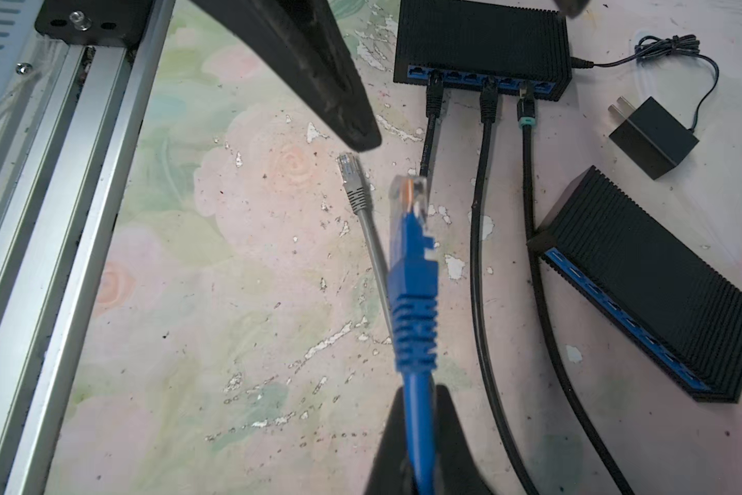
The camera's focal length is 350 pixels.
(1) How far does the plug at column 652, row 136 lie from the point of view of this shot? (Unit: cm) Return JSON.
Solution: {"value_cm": 26.6}
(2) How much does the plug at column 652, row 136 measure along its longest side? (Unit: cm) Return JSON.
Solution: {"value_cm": 6.5}
